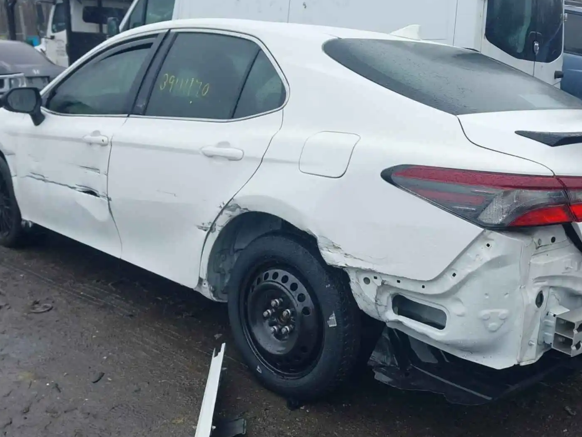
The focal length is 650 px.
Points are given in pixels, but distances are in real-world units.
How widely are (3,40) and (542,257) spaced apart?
30.2 ft

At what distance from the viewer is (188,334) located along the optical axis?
3.82 metres

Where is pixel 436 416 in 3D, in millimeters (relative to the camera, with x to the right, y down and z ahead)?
(686, 932, 3015)

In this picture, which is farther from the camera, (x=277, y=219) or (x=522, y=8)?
(x=522, y=8)

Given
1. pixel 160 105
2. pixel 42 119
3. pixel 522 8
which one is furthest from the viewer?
pixel 522 8

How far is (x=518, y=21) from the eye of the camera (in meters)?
5.65

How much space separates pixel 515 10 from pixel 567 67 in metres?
2.93

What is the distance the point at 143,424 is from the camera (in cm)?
296

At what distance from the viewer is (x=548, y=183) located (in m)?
2.21

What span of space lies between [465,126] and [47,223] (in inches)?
125

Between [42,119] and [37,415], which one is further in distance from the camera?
[42,119]

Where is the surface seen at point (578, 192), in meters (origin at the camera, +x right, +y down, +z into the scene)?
(1.03, -0.09, 2.27)

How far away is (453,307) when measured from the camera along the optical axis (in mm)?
2327

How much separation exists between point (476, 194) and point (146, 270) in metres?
2.74

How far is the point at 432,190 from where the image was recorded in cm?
235

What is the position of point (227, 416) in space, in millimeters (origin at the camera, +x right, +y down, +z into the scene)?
(-286, 902, 2986)

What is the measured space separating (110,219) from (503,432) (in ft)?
8.12

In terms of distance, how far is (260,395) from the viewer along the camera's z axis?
3157mm

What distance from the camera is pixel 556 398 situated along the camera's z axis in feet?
10.4

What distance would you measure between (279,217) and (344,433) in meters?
1.00

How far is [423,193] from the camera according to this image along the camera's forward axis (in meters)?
2.37

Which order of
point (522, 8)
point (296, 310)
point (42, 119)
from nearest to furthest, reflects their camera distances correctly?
point (296, 310) < point (42, 119) < point (522, 8)

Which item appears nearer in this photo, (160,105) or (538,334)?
(538,334)
